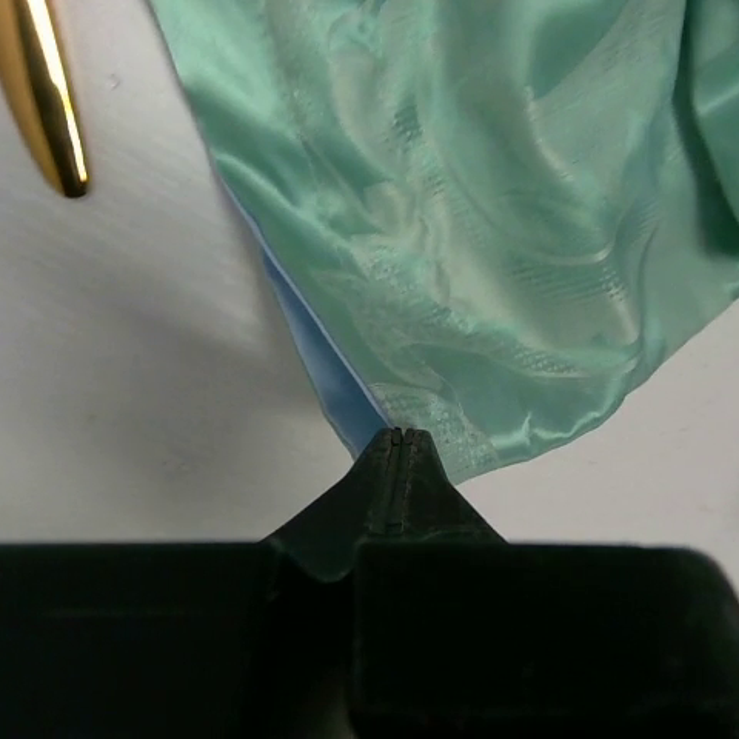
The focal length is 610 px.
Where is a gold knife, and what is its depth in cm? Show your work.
Position in the image: (22, 30)
Opposite edges: (10, 104), (70, 85)
Span in pixels = sqrt((70 - 10)^2 + (104 - 85)^2) = 63 px
Physical span ≈ 1.7 cm
Distance from the camera = focal length * physical span / span in pixels = 610 * 1.7 / 63 = 16.5 cm
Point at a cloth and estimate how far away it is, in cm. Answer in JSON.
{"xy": [504, 199], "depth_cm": 19.5}
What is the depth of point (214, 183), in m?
0.182
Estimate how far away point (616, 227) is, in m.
0.206
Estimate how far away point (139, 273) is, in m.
0.186
